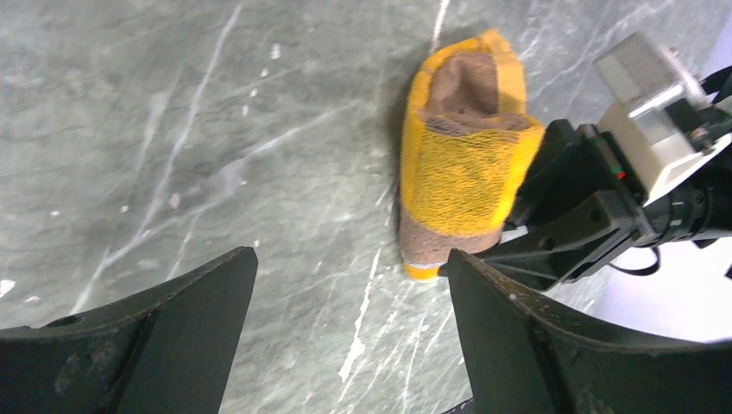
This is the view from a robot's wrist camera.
(1) If the end effector travels 10 cm straight along where it's pointed, does it stop short of the towel near <471, 140>?
Solution: No.
(2) Can you see if the towel near <471, 140> is left of the fingertips?
Solution: No.
